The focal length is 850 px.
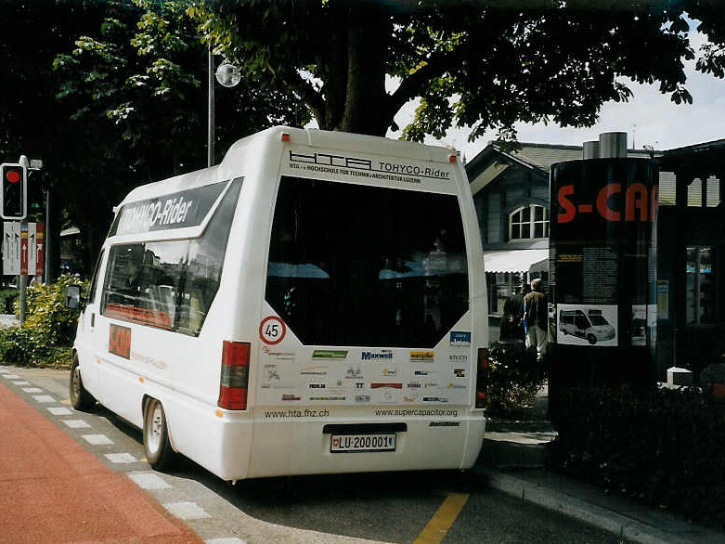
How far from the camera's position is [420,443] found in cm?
638

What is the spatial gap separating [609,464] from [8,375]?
10.9 m

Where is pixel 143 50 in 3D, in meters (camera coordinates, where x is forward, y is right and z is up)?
(17.86, -4.61, 4.66)

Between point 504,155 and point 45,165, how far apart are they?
12778 millimetres

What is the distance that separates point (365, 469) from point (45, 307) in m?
12.1

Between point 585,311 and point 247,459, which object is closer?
point 247,459

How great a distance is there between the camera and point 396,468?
6350 millimetres

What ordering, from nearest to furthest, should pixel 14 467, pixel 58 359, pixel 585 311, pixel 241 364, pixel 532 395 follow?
1. pixel 241 364
2. pixel 14 467
3. pixel 585 311
4. pixel 532 395
5. pixel 58 359

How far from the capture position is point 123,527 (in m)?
5.44

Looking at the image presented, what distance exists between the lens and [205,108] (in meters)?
19.3

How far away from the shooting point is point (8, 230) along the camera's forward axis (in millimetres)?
16857

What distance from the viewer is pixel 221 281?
601 centimetres

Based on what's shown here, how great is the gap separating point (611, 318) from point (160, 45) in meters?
13.1

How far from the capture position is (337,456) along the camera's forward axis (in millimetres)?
6120

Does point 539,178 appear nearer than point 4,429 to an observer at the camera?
No

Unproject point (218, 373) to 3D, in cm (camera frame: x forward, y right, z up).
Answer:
(583, -99, -70)

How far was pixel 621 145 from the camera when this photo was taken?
8.73 m

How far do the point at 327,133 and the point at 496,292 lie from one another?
20.5 metres

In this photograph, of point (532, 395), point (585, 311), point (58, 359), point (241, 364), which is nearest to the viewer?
point (241, 364)

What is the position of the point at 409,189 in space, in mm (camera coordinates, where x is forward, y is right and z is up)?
(6500, 361, 627)

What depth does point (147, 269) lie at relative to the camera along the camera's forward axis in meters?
7.76

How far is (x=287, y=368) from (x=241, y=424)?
0.50m

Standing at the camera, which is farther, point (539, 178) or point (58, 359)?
point (539, 178)
